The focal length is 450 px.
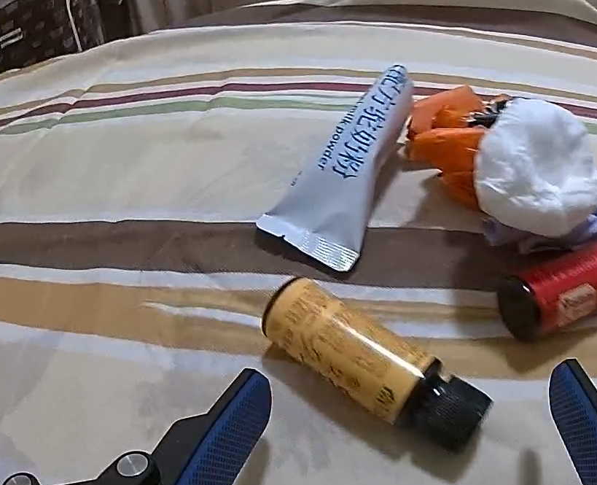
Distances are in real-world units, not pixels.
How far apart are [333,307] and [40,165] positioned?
0.738 feet

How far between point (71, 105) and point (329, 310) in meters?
0.28

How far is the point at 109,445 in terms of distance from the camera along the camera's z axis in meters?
0.13

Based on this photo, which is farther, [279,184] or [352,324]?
[279,184]

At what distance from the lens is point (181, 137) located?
0.24 m

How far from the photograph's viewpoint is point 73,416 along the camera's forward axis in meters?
0.14

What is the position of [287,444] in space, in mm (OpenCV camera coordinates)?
(-6, 60, 125)

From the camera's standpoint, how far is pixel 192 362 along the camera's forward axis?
148mm

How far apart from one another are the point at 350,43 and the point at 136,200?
198mm

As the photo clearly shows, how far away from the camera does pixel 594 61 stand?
284 mm

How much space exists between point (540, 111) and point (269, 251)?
114 millimetres

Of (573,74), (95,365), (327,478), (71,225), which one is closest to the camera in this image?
(327,478)

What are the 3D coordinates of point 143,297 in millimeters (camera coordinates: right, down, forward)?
(-62, 21, 170)

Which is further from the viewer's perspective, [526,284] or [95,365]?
[95,365]

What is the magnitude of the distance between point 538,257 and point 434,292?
4.8cm

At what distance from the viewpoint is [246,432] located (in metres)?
0.10

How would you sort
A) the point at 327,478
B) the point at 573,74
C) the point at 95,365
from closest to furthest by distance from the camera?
the point at 327,478 < the point at 95,365 < the point at 573,74

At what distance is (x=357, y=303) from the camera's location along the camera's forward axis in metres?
0.16

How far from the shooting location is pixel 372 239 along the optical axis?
176 mm

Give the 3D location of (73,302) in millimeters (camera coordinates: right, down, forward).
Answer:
(-98, 24, 173)

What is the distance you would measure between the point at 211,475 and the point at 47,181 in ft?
0.71

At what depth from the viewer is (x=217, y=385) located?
141 mm

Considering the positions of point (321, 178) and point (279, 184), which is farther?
point (279, 184)
